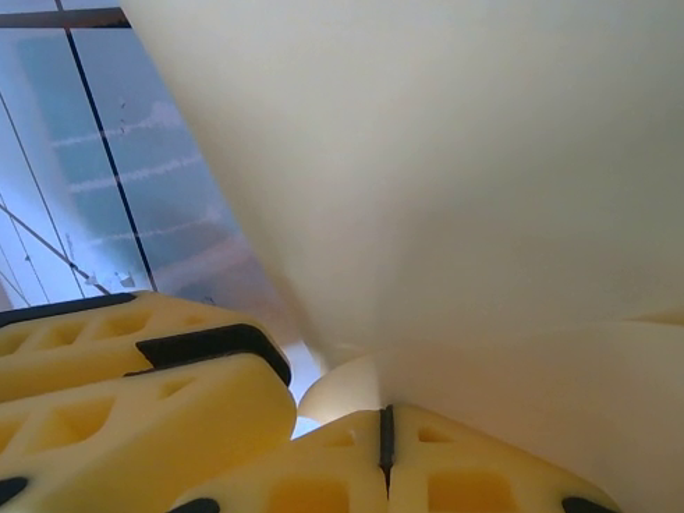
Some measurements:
1. Find the real distance, not the image one, between the point at <371, 240> and the point at <14, 470>. (in millimeters) Just the number.
54
2. What depth would a depth sensor at the camera report for the point at <609, 385> in millimeters? Just the number.
57
3. Tell me the distance from the camera to the point at <429, 142>. (in millimeters) Just the number.
62
4. what's the real distance the point at <361, 385> to the point at <429, 142>
(in millimeters) Just the number.
49
